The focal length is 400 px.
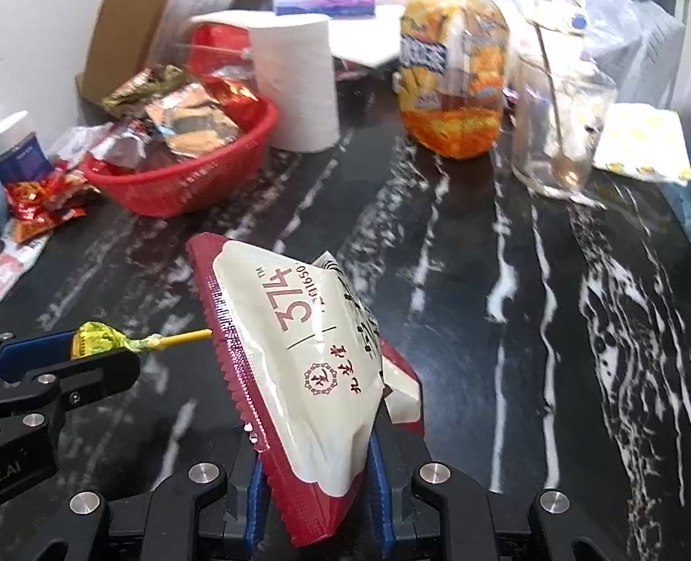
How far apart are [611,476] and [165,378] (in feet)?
0.802

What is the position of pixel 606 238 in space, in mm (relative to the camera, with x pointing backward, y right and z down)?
(-271, 211, -35)

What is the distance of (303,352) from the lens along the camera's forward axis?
0.098 metres

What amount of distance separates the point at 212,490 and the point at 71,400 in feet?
0.254

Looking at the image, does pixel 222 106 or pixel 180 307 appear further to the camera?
pixel 222 106

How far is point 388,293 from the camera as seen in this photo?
0.788 ft

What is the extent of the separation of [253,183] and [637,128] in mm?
399

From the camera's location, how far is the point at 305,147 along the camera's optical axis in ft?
1.207

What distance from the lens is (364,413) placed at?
94mm

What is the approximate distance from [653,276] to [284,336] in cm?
29.0

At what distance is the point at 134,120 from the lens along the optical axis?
297 mm

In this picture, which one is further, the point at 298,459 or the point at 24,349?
the point at 24,349

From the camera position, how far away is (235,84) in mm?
312

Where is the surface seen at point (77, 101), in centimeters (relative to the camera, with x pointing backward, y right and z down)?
(-46.7, -40.6, -28.3)

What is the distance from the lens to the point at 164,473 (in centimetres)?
16.2

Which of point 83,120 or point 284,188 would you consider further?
point 83,120

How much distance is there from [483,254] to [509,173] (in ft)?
0.404

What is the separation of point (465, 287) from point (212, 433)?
6.63 inches

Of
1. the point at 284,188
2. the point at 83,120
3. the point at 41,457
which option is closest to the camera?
the point at 41,457

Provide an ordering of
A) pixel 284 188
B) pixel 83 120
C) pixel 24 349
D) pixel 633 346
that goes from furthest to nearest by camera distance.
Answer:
pixel 83 120 > pixel 284 188 > pixel 633 346 > pixel 24 349

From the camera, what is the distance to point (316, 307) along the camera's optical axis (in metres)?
0.106

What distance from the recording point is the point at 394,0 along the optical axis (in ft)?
1.762

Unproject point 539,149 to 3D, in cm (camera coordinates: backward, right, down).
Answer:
(-29.1, 16.2, -10.9)
